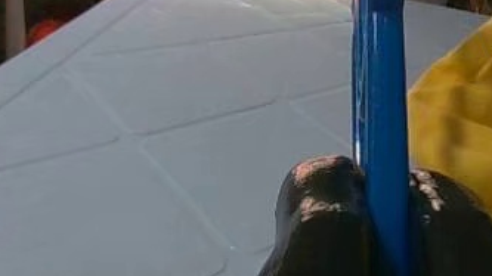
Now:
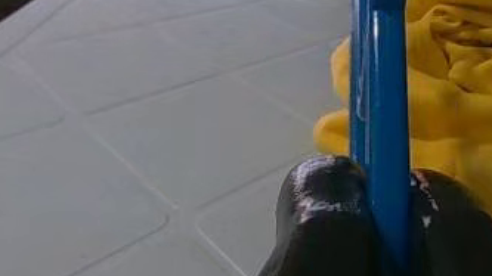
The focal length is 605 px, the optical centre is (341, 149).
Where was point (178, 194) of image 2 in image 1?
[235, 233]
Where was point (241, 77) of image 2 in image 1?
[299, 107]
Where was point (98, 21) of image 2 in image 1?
[155, 36]
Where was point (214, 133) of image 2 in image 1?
[273, 167]
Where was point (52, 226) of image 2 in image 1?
[103, 260]
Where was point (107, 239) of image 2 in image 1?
out of view
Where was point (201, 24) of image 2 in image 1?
[258, 47]
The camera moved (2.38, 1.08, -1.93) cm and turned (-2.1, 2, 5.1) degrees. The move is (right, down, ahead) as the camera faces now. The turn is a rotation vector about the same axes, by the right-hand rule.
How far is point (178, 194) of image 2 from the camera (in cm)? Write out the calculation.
In image 1: (235, 233)
Lens distortion: small
Corrected for the turn = (235, 233) rotated by (2.1, -2, -5.1) degrees = (221, 221)
Shift in x = 221 − 178 = 43 px
Pixels from centre = 221 − 341 = -120 px
Depth = (focal length × move right − pixels from centre × move ahead) / shift = (605 × 2.38 − (-120) × (-1.93)) / 43 = (1439.9 − 231.6) / 43 = 1208.3 / 43 = 28.1 cm
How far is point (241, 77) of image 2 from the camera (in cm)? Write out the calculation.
In image 1: (299, 107)
Lens distortion: small
Corrected for the turn = (299, 107) rotated by (2.1, -2, -5.1) degrees = (273, 89)
Shift in x = 273 − 241 = 32 px
Pixels from centre = 273 − 341 = -68 px
Depth = (focal length × move right − pixels from centre × move ahead) / shift = (605 × 2.38 − (-68) × (-1.93)) / 32 = (1439.9 − 131.24) / 32 = 1308.66 / 32 = 40.9 cm
